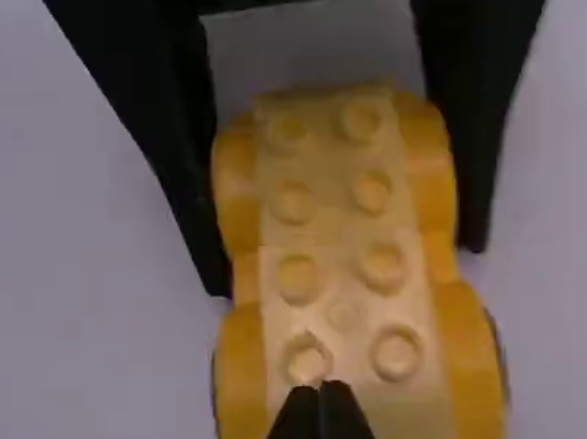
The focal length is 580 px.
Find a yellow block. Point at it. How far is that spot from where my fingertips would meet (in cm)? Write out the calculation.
Where the fingertips would meet: pixel (322, 416), depth ≈ 9.5 cm
Yellow block: pixel (334, 185), depth ≈ 12.1 cm
Forward = object depth - fingertip depth = 12.1 - 9.5 = 2.6 cm
Right of the fingertips ≈ 0.3 cm
Down from the fingertips ≈ -3.9 cm
Distance = √(forward² + right² + down²) = √(2.6² + 0.3² + (-3.9)²) = 4.7 cm
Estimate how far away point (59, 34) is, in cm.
19.9
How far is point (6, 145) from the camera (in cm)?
17.9
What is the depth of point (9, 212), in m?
0.169
